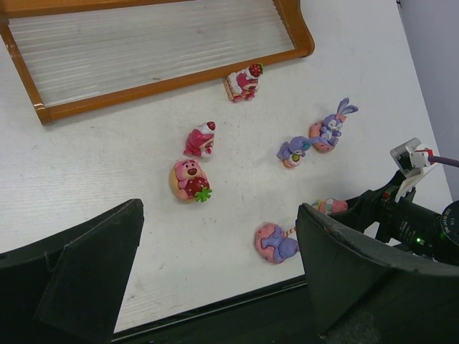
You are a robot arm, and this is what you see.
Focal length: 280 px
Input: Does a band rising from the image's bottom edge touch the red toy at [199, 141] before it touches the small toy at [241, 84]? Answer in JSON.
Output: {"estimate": "yes"}
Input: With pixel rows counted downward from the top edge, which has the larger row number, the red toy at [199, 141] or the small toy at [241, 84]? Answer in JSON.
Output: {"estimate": "the red toy"}
